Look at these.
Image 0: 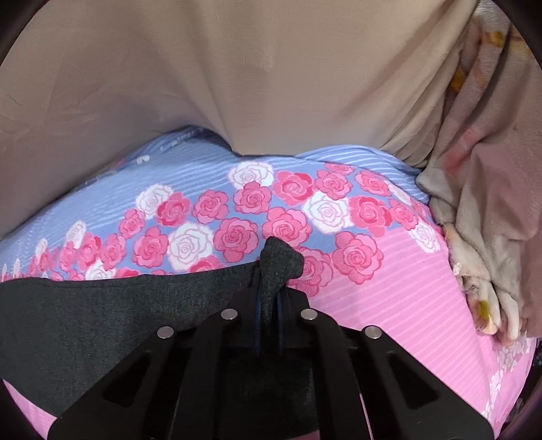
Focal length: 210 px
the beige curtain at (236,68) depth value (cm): 11.5
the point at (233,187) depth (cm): 16.8
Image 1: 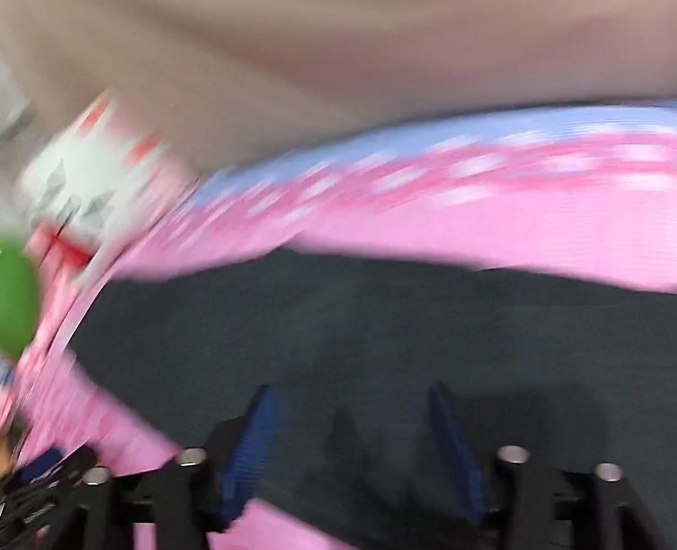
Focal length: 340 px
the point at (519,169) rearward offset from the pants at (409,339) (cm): 8.8
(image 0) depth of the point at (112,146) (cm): 17.7
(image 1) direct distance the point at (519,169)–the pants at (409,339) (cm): 21.1
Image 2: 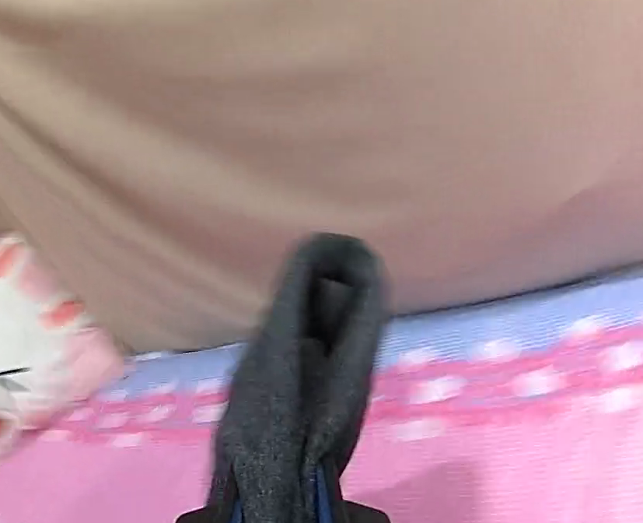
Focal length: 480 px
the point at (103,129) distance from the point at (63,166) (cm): 11.7
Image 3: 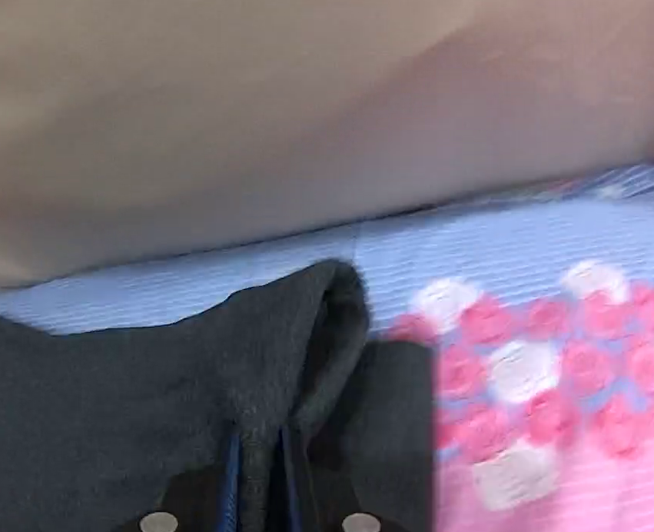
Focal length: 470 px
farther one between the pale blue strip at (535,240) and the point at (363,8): pale blue strip at (535,240)
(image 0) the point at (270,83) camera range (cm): 12.9
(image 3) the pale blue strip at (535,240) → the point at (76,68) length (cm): 27.9
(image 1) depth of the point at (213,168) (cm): 66.0
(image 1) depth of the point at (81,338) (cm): 33.9
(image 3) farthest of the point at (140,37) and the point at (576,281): point at (576,281)
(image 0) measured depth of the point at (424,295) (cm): 10.8
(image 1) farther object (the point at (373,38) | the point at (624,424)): point at (373,38)
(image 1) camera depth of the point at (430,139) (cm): 39.6
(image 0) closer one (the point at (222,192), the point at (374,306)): point at (374,306)
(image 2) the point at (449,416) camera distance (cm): 40.0
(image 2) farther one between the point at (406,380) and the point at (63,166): point at (63,166)
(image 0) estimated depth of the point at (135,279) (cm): 12.0
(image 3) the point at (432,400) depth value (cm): 20.6
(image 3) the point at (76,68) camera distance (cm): 19.0
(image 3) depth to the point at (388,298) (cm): 27.5
